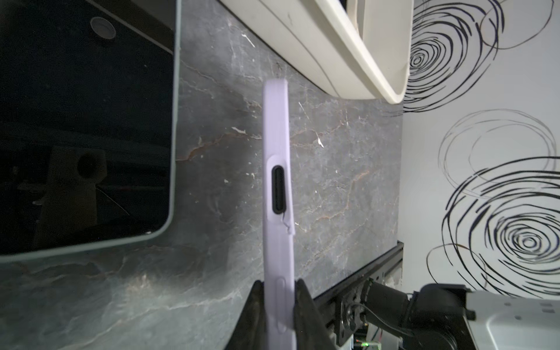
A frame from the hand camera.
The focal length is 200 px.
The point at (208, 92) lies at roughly 14 cm from the camera.
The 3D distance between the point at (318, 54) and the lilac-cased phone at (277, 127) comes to 11 cm.
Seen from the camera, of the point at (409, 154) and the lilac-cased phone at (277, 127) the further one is the point at (409, 154).
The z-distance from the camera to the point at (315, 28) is 13 cm.
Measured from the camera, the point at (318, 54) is 16 cm away.
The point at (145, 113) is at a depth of 11 cm.
